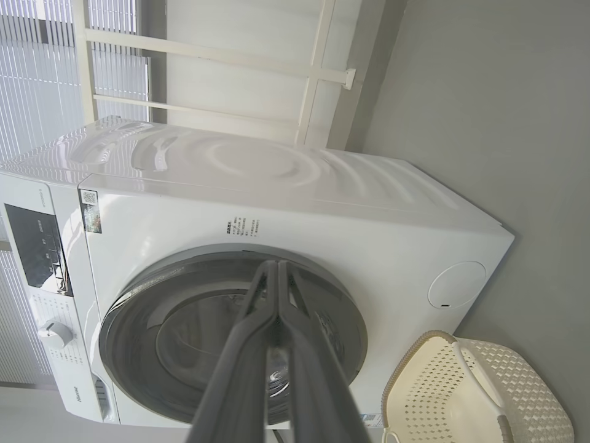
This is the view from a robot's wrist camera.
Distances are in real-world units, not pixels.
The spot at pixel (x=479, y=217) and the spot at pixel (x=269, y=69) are 83.5 cm apart.
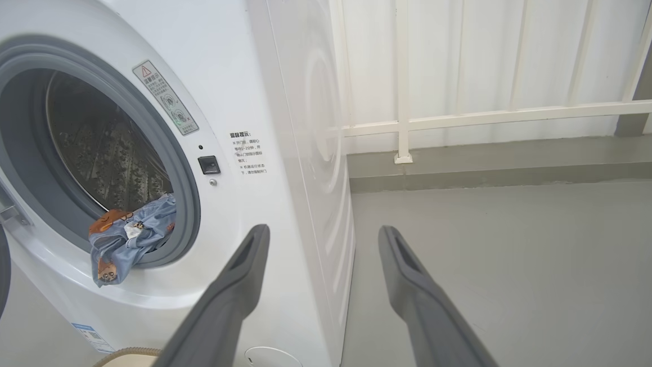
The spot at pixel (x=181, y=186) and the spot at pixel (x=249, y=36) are 19.7 cm apart.
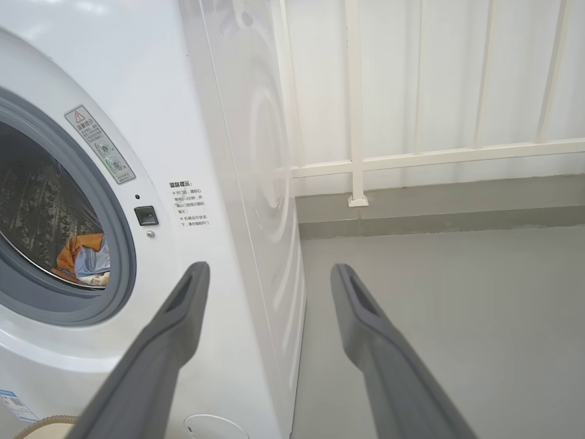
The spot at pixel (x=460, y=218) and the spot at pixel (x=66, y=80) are 102.6 cm apart.
